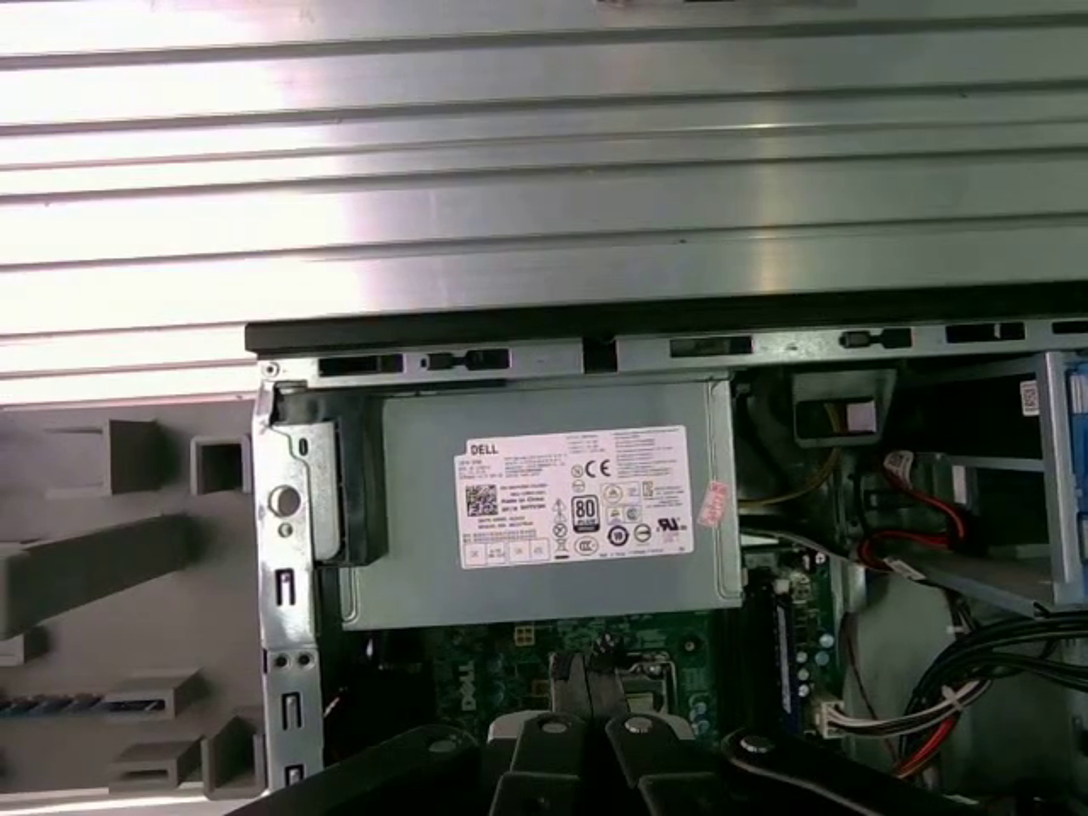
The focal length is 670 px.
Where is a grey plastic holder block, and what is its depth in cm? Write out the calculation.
Location: (130, 458)
Edges: (102, 424), (105, 495)
Size in pixels = √((105 − 102)² + (495 − 424)²) = 71 px
True size ≈ 3.6 cm
Distance = focal length × true size ÷ size in pixels = 670 × 3.6 ÷ 71 = 34.0 cm
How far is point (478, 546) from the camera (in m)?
0.22
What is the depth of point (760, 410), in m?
0.38
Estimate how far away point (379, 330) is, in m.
0.21
